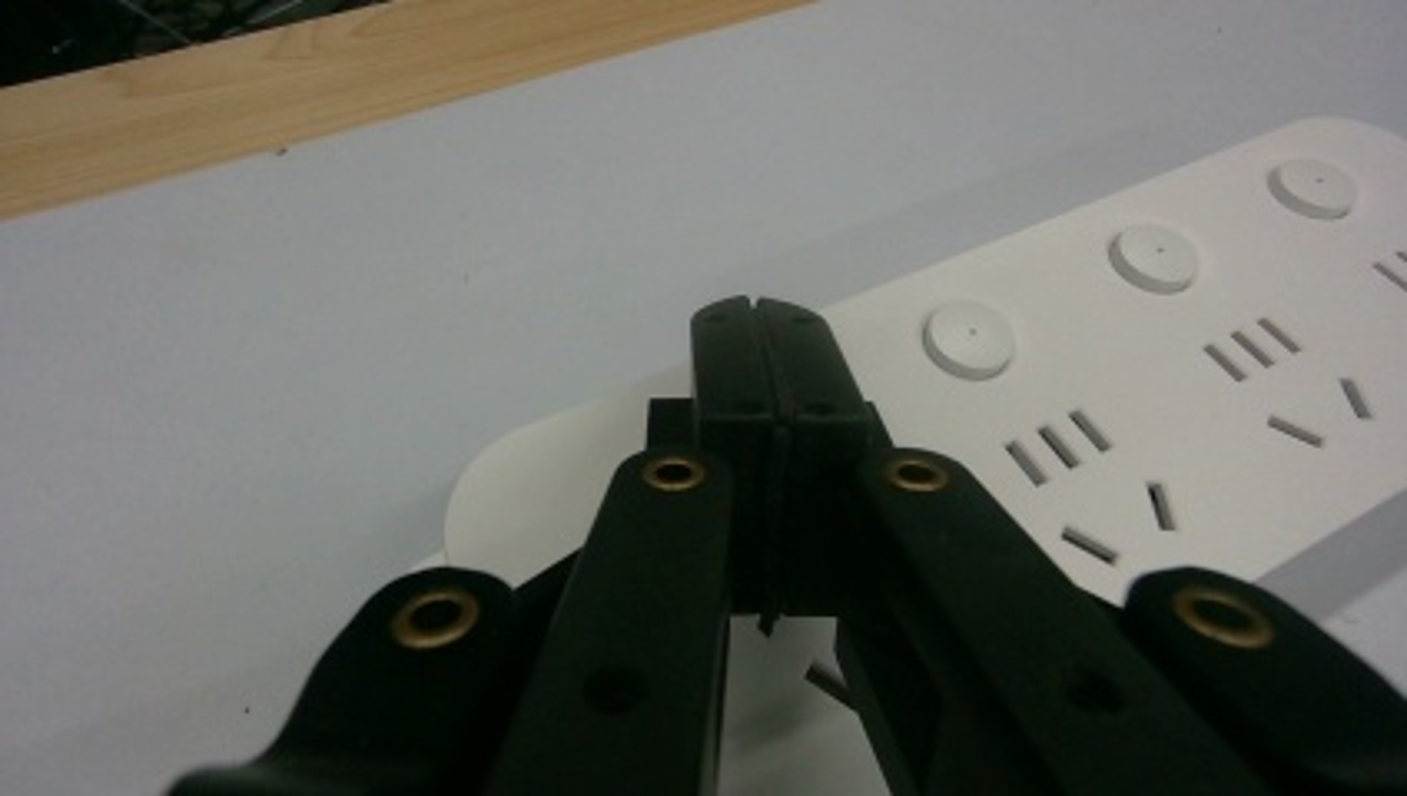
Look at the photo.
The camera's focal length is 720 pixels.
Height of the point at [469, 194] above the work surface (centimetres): 0.0
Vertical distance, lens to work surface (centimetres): 12.7
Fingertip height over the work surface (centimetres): 3.3
